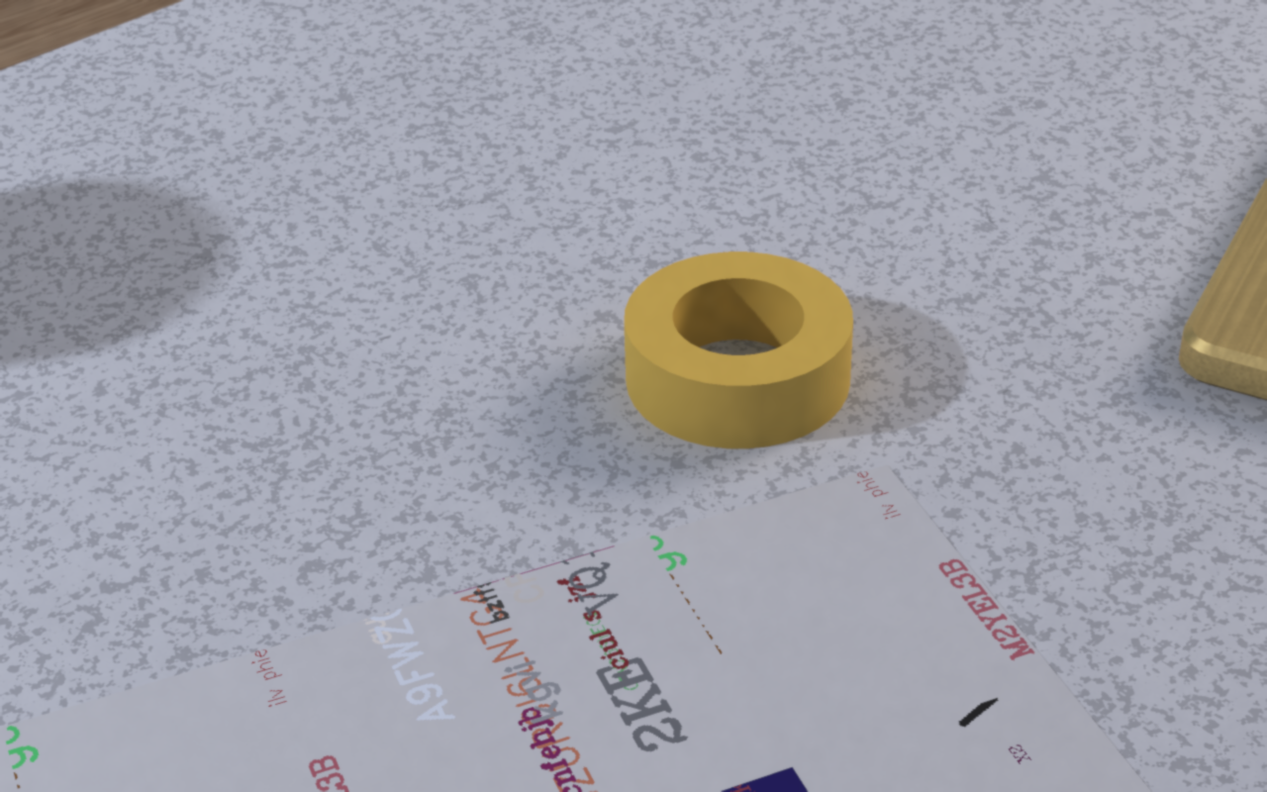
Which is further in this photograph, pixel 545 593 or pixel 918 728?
pixel 545 593

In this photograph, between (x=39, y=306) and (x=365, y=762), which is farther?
(x=39, y=306)

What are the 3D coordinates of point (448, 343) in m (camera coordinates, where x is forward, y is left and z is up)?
(0.549, 0.047, 0.013)

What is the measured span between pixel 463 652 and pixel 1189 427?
18.4 centimetres

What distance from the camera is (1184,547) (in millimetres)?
481

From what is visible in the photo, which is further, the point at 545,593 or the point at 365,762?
the point at 545,593

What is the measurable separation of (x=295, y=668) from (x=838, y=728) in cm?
11.6

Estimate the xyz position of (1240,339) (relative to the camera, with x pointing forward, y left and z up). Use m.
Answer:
(0.522, -0.147, 0.014)

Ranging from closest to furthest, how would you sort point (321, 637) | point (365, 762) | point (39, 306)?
point (365, 762), point (321, 637), point (39, 306)

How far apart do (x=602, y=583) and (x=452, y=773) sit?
0.205 ft

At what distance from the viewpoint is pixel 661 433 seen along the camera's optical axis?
518 mm

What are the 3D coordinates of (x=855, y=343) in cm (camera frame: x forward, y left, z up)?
(54.5, -5.6, 1.3)

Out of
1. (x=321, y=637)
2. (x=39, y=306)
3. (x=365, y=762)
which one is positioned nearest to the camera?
(x=365, y=762)

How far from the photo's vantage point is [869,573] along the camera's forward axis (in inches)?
18.77

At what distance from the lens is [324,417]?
0.526 metres

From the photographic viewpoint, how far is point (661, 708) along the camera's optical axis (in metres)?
0.446

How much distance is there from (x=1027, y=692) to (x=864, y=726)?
3.6 cm

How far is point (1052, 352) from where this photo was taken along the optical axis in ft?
1.769

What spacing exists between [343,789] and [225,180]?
23.7 centimetres

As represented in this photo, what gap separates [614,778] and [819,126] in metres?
0.258

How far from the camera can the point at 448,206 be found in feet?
1.966

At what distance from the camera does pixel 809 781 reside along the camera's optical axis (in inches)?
16.90

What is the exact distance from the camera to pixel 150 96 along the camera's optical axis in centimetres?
65.1
